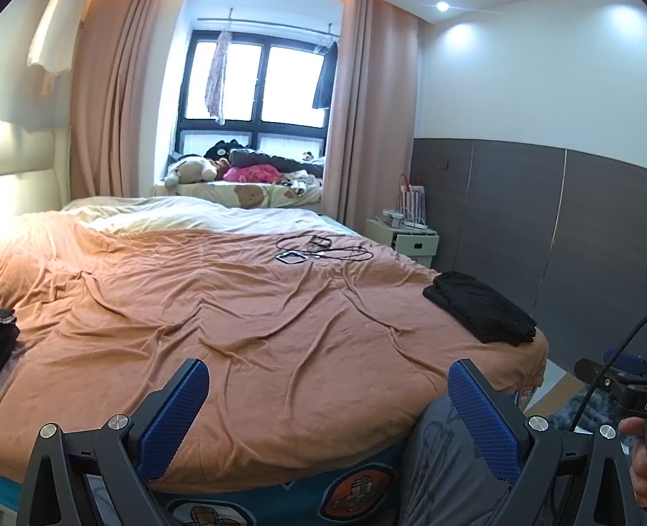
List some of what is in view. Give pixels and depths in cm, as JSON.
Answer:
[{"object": "white nightstand", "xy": [406, 236], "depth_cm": 180.8}, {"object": "orange bedspread", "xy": [238, 307], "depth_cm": 65.8}]

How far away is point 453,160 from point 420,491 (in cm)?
197.0

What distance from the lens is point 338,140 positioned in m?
1.820

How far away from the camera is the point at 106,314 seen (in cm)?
51.7

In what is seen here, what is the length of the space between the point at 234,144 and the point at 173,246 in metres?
1.761

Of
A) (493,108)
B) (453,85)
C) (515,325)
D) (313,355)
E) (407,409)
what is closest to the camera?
(407,409)

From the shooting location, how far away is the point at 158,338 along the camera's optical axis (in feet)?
1.568

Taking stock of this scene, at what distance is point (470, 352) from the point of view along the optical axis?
1.793 feet

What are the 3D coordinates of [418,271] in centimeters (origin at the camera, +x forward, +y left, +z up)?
(97.3, -33.2, -2.9)

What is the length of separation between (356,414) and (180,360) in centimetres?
30.6

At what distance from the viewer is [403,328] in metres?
0.621

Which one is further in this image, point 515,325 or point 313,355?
point 515,325

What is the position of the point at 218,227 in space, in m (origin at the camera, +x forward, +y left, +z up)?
(1.210, 0.464, 0.157)

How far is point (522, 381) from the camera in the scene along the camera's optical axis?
530mm

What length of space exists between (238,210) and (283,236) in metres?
0.558

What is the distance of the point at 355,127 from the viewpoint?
182.3cm

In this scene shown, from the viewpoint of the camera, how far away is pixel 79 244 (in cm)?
79.7

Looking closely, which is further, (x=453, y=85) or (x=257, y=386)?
(x=453, y=85)
